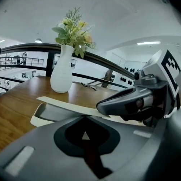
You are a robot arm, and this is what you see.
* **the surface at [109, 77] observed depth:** 2273 mm.
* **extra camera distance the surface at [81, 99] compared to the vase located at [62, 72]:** 49 mm.
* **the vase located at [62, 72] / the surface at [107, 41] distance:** 3327 mm.
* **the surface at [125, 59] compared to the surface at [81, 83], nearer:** The surface at [81, 83].
